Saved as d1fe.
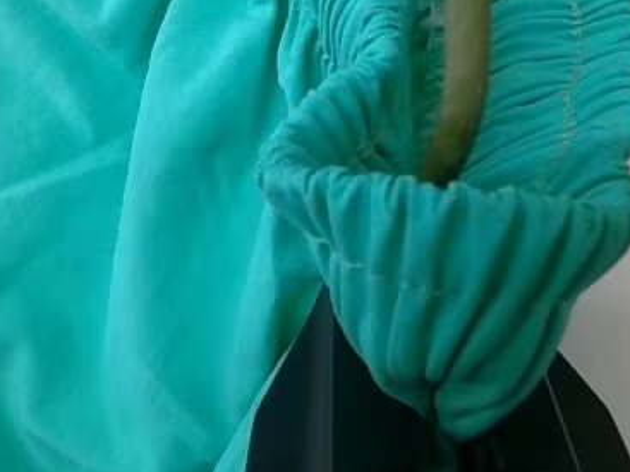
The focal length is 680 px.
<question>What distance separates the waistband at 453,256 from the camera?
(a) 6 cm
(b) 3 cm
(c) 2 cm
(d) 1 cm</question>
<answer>(a) 6 cm</answer>
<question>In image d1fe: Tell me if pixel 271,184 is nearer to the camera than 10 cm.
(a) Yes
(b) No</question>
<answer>(a) Yes</answer>
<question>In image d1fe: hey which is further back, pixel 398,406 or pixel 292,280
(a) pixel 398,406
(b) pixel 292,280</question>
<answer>(b) pixel 292,280</answer>
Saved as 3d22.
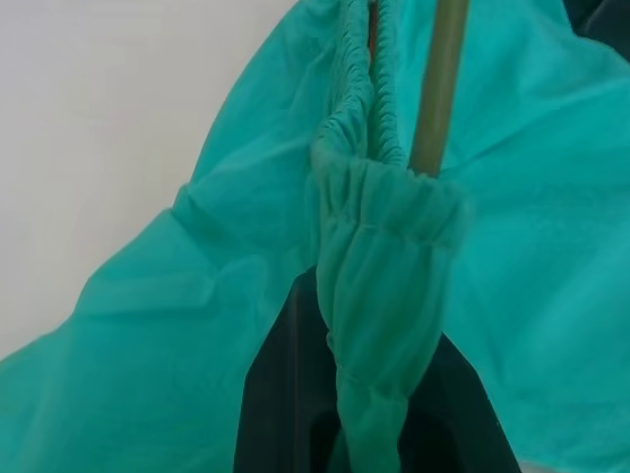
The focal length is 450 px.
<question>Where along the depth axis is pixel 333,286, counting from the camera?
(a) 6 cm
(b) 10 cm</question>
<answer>(a) 6 cm</answer>
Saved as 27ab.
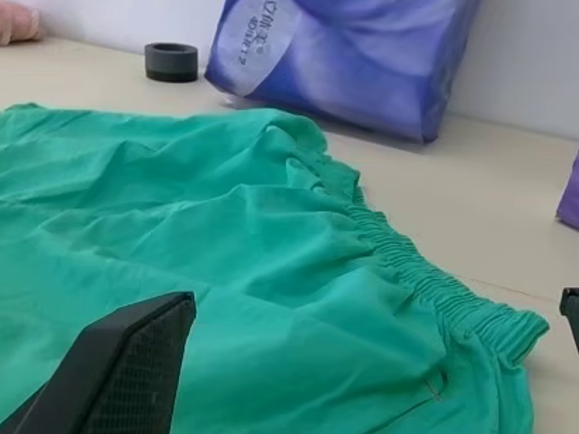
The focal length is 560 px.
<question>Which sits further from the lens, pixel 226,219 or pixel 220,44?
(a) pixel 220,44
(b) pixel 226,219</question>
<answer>(a) pixel 220,44</answer>
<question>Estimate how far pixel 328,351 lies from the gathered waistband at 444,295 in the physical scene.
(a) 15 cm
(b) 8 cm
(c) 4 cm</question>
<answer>(b) 8 cm</answer>
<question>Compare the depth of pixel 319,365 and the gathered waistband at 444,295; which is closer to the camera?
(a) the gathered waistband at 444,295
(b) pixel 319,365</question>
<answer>(b) pixel 319,365</answer>
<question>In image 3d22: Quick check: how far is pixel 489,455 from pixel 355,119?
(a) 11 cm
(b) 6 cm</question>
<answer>(b) 6 cm</answer>
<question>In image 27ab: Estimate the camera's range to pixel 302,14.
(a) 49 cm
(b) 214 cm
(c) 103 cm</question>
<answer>(a) 49 cm</answer>
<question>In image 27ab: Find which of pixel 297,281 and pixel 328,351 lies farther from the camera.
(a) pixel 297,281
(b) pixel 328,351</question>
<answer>(a) pixel 297,281</answer>
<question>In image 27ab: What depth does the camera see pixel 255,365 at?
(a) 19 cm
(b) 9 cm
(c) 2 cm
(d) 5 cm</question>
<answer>(a) 19 cm</answer>
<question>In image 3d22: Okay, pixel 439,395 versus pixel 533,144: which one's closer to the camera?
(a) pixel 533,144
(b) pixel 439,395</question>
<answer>(b) pixel 439,395</answer>
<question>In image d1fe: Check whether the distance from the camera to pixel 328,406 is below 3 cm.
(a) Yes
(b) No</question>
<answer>(b) No</answer>
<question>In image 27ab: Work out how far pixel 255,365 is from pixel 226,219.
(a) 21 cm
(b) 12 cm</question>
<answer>(b) 12 cm</answer>
